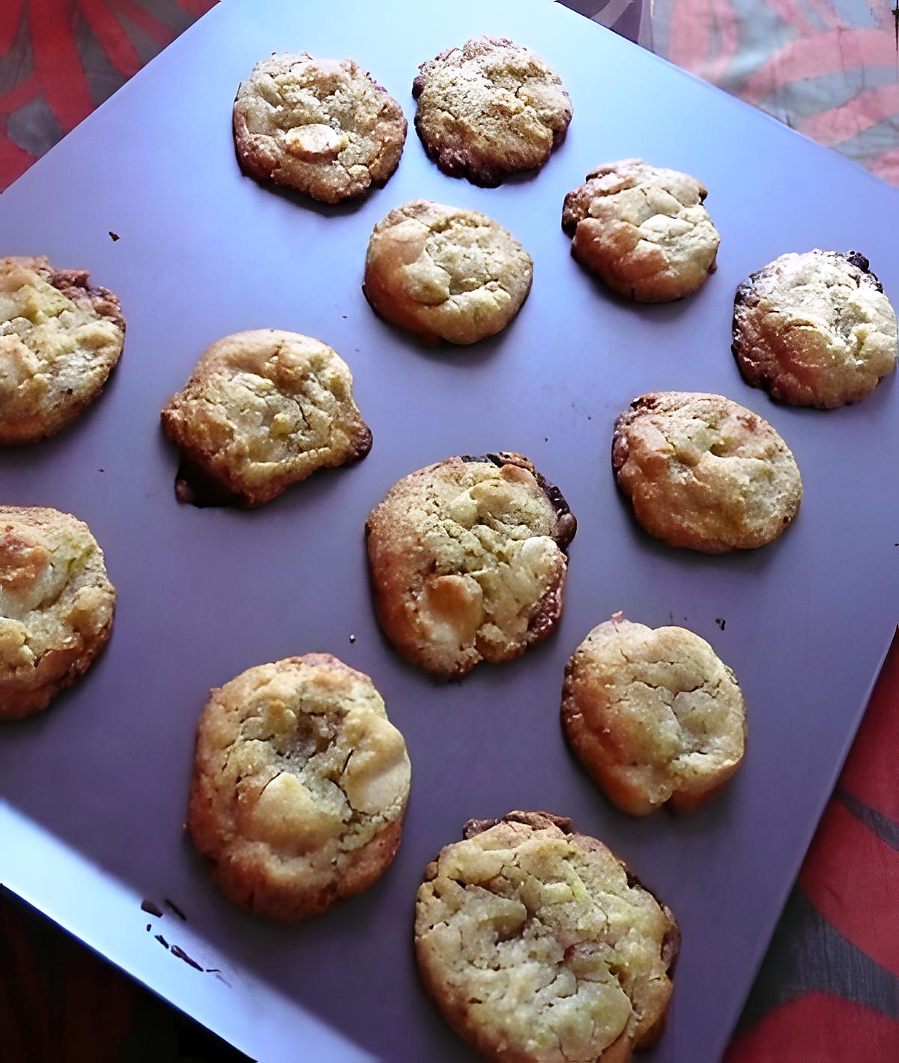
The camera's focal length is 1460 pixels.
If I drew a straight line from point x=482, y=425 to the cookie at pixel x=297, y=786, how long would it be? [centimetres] 13.0 cm
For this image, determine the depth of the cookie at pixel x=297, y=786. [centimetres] 38.8 cm
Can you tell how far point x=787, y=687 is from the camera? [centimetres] 42.8 cm
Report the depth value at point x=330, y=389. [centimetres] 44.4 cm
